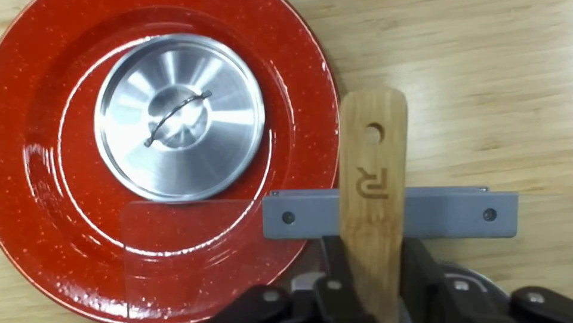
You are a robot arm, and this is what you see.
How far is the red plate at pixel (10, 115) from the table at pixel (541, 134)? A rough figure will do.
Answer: 14in
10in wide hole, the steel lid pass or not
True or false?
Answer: True
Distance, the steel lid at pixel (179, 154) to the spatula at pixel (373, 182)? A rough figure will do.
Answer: 7in
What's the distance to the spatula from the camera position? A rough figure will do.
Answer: 6in
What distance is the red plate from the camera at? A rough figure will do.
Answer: 12in
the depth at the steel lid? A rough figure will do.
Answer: 12in
